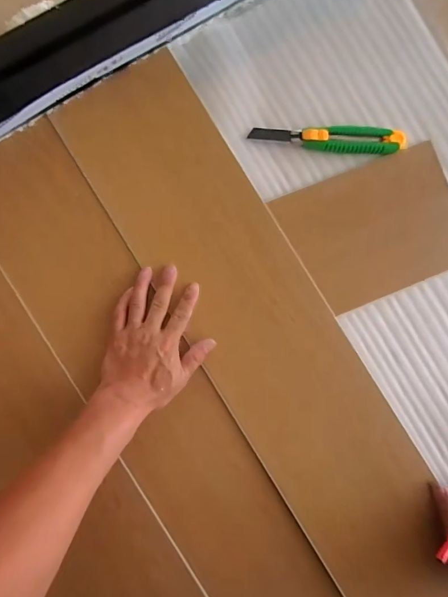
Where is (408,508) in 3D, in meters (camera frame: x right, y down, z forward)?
(0.240, 0.275, 0.508)

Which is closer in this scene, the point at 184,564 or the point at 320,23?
the point at 184,564

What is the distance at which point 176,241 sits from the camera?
0.520 m

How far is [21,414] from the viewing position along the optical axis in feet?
1.606

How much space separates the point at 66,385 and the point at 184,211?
27.4cm

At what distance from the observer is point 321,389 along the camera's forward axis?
509 millimetres

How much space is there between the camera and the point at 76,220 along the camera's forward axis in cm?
49.8

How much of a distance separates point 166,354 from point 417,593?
43.9 cm

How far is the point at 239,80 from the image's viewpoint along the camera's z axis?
1.764 feet

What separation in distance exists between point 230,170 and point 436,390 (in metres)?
0.413

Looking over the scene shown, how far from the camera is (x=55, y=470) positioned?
356 mm

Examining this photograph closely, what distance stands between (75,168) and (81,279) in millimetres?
145

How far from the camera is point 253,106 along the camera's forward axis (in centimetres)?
54.2

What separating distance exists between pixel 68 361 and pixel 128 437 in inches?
5.11

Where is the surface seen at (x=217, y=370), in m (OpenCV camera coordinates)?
(-0.009, 0.095, 0.505)

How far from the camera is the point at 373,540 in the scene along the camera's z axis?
51.0cm

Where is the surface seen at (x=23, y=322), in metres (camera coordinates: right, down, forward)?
(-0.258, 0.031, 0.487)

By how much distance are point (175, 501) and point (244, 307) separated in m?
0.271

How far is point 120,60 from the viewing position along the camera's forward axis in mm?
498
